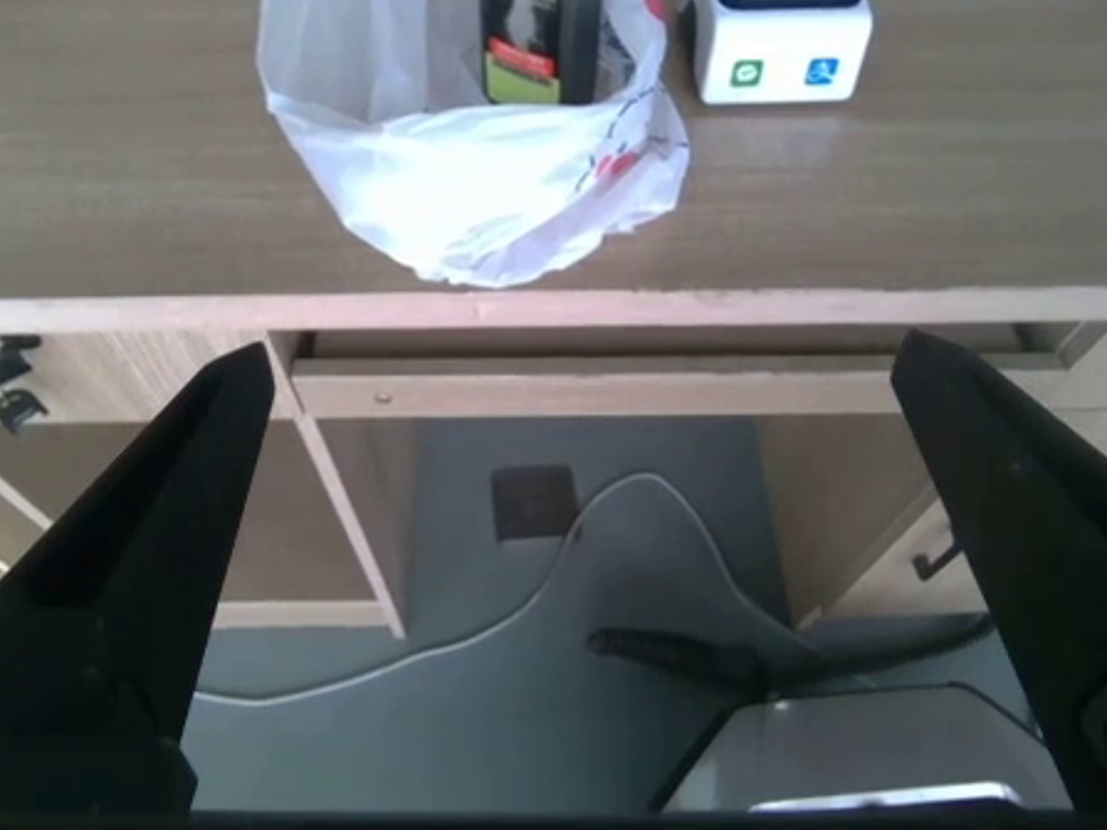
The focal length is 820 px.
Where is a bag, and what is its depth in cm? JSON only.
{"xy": [453, 164], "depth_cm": 36.1}
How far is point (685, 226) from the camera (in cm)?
43.8
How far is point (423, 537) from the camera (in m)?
1.084
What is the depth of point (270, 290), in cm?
41.6
